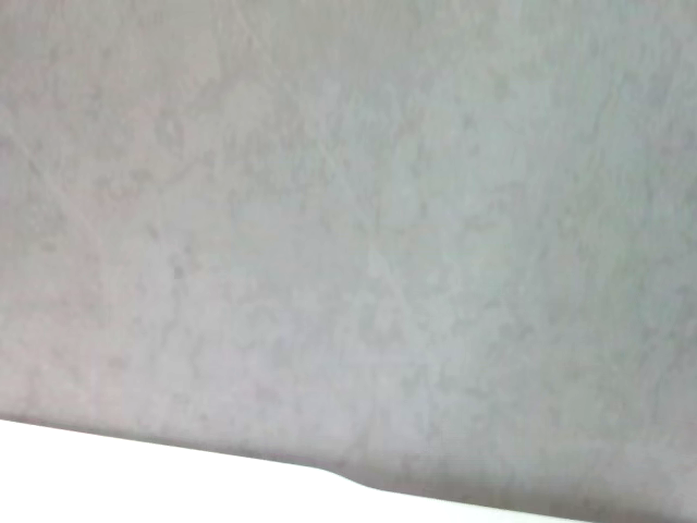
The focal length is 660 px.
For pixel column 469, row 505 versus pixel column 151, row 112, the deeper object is pixel column 469, row 505.
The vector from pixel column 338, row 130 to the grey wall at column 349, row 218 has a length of 0.072 metres.
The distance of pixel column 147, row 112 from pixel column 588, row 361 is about 0.449 metres.
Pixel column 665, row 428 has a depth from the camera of 0.666 metres.
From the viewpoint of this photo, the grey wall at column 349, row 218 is 0.545 metres away.
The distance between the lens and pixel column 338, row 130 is 0.531 metres.
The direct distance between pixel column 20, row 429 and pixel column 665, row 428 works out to 0.589 metres.
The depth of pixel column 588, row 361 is 0.631 metres.
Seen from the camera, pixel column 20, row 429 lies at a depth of 0.510 metres.
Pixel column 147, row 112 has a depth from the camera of 0.496 metres.
